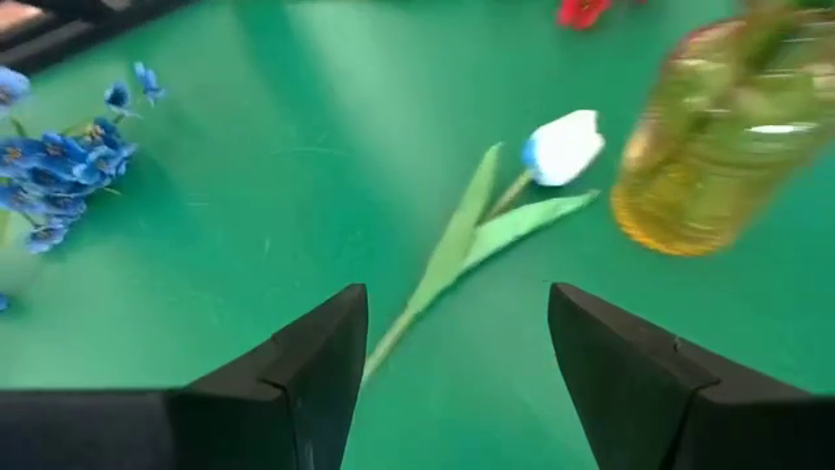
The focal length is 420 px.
Moving straight from the camera at a steady speed, which of the pale green leaf at x=526, y=219 or the small blue bloom at x=146, y=77 would be reached sooner?
The pale green leaf.
Which way, leftward or rightward in the camera's view, must the small blue bloom at x=146, y=77 be slid to knock into the pale green leaf at x=526, y=219?
Rightward.
If the pale green leaf at x=526, y=219 were knocked directly away from the small blue bloom at x=146, y=77, would it slide toward the left or right edge of the picture?
Right.
If a depth cutoff kept only the closer of the small blue bloom at x=146, y=77 and the pale green leaf at x=526, y=219, would the small blue bloom at x=146, y=77 be kept?
No.
